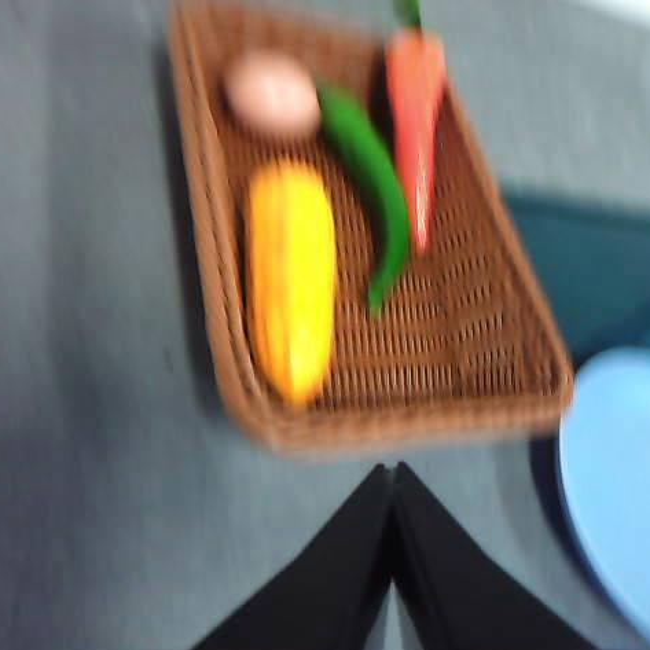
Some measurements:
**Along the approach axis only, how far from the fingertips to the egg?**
About 0.301 m, forward only.

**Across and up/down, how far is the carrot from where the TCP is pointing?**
Shift it 0.015 m to the right and 0.059 m up.

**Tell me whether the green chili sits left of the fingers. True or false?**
true

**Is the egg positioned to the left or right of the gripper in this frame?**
Easy: left.

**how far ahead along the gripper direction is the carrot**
0.329 m or so.

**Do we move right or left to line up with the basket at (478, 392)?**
Right, that's it.

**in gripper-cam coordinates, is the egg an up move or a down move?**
Move the hand up.

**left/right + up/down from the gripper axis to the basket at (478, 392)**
The sideways and vertical offset from the gripper's axis to the basket at (478, 392) is 0.049 m to the right and 0.090 m down.

